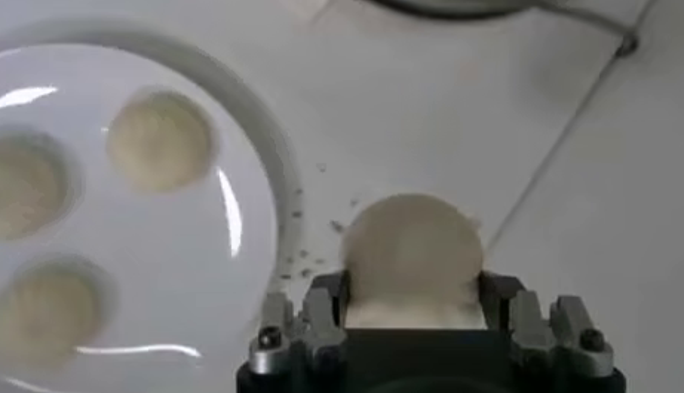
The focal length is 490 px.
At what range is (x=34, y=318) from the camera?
487 mm

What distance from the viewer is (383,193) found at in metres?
0.500

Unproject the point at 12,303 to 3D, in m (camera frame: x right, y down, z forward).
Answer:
(-0.301, 0.097, 0.483)

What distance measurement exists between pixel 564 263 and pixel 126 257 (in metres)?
0.466

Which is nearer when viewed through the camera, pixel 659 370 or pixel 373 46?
pixel 373 46

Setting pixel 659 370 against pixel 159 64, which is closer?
pixel 159 64

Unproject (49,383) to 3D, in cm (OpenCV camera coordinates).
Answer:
(-28.4, 18.2, 51.5)

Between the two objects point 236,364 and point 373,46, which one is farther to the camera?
point 236,364

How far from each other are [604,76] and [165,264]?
19.43 inches

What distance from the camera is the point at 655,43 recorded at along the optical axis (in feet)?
1.599

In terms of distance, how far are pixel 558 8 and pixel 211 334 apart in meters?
0.489

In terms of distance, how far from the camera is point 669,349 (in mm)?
598

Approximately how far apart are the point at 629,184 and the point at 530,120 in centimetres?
14.8

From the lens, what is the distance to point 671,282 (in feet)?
1.871

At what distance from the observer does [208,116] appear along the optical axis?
1.482 feet

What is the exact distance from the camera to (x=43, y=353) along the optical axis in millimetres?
498

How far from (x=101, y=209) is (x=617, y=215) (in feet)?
1.789

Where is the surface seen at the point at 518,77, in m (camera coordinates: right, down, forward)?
(0.183, -0.123, 0.482)

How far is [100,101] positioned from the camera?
44.7 centimetres

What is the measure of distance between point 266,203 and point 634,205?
0.415 metres

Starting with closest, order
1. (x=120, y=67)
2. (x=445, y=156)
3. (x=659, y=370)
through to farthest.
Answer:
(x=120, y=67), (x=445, y=156), (x=659, y=370)

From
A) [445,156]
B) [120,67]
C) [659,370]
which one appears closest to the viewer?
[120,67]

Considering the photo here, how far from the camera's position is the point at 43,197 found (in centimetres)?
46.6
